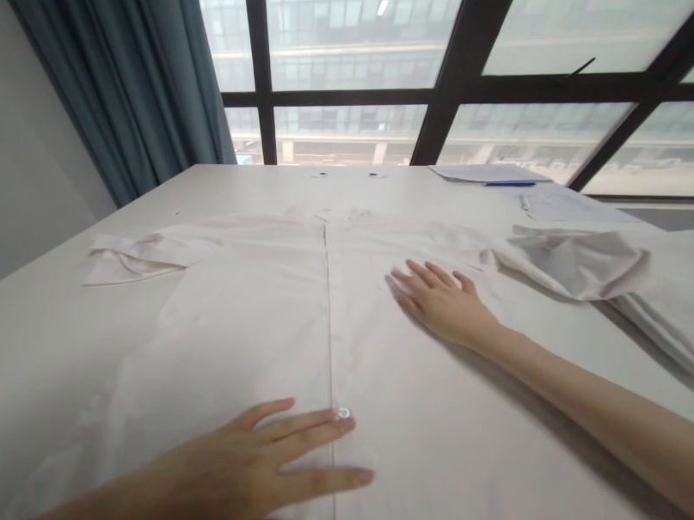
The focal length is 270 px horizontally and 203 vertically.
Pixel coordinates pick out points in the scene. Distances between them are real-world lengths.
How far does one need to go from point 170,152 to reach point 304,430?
146.1cm

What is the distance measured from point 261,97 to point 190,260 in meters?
1.223

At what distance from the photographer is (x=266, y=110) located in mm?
1154

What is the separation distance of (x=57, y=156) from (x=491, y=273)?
168.9 centimetres

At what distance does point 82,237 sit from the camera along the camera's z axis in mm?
461

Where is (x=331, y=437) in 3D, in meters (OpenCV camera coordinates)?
(-0.016, 0.200, 0.237)

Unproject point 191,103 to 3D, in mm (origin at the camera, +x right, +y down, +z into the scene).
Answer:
(-641, -865, 973)

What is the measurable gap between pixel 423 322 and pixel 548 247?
0.341m

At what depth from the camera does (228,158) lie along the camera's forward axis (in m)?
1.161

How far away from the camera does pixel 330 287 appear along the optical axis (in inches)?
16.32

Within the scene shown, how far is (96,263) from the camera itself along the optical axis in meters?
0.379

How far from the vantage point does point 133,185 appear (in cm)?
113.3

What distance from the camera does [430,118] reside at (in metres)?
1.289

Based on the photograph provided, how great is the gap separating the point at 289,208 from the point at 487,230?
0.418 metres

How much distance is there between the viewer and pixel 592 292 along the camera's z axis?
43.3 cm

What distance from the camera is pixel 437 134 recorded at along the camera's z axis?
4.350ft

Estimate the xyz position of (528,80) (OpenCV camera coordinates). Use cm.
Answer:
(69.9, -95.5, 121.0)

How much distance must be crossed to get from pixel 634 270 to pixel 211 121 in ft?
4.508
